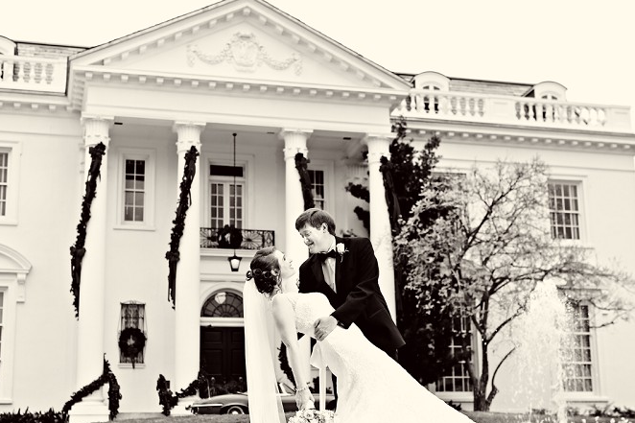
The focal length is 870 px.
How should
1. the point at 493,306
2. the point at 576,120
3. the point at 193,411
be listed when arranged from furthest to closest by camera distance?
1. the point at 576,120
2. the point at 493,306
3. the point at 193,411

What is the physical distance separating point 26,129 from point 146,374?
26.4ft

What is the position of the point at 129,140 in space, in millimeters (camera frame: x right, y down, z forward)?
(-5691, -2140, 26677)

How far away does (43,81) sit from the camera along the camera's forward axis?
26.5 metres

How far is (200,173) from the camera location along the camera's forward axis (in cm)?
2719

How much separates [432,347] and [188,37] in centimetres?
1136

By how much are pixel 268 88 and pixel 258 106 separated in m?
0.60

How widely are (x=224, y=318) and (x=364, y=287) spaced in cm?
1956

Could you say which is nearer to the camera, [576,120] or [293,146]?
[293,146]

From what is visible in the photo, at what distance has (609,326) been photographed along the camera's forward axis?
29033 millimetres

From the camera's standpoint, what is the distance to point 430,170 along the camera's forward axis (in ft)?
87.4

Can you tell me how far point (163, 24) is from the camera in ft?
81.4

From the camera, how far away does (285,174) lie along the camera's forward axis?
90.4ft

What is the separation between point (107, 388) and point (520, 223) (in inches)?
476

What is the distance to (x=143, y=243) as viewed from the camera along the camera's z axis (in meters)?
26.2

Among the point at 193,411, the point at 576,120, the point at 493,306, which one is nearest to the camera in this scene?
the point at 193,411

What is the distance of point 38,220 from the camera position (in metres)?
25.6

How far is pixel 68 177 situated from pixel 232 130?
197 inches

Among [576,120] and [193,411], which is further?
[576,120]

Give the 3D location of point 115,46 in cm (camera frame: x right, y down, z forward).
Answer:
(-557, -455, 2447)

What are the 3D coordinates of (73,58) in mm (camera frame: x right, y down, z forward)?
(-6629, -4139, 24113)

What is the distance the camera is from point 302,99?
26.1m

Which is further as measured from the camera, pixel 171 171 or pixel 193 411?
pixel 171 171
